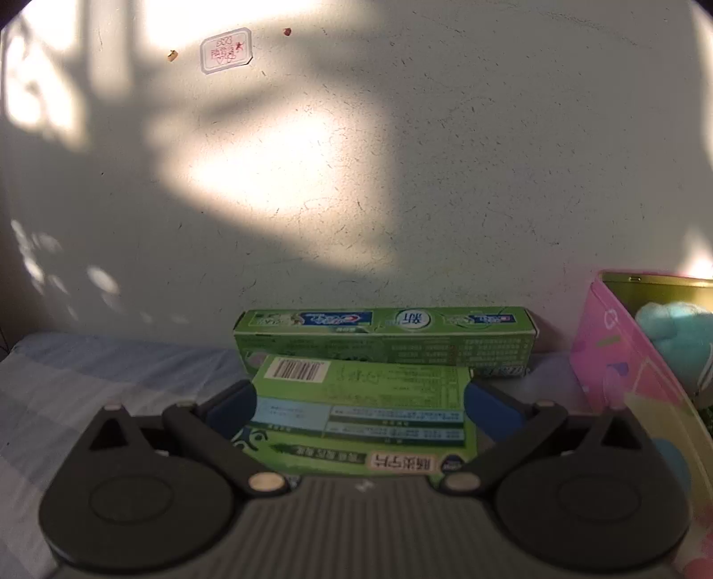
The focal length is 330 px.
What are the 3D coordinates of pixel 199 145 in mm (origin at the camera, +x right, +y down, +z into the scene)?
(-103, -100, 170)

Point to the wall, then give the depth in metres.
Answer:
(357,178), 0.178 metres

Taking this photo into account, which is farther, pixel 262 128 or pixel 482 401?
pixel 262 128

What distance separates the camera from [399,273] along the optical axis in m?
0.209

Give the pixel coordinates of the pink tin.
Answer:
(624,356)

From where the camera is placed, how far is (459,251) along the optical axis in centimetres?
19.7

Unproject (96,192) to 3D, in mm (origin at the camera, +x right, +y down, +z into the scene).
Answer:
(-214, -91, 187)

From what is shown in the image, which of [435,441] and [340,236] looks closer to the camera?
[435,441]

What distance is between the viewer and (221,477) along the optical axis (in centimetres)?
5.4

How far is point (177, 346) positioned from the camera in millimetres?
251

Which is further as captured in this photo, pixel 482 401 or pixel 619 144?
pixel 619 144

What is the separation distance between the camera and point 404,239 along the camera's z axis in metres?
0.196

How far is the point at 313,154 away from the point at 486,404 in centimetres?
15.4

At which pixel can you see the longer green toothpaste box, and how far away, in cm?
(388, 341), 20.0 cm

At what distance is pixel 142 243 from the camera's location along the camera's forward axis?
8.30 inches

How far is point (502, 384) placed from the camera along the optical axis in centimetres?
19.8

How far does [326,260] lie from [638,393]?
198 mm

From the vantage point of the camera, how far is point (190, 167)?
0.584 feet

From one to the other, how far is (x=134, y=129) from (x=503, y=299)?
281 millimetres

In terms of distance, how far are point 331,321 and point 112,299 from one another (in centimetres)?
21.6

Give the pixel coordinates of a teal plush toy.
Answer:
(673, 321)
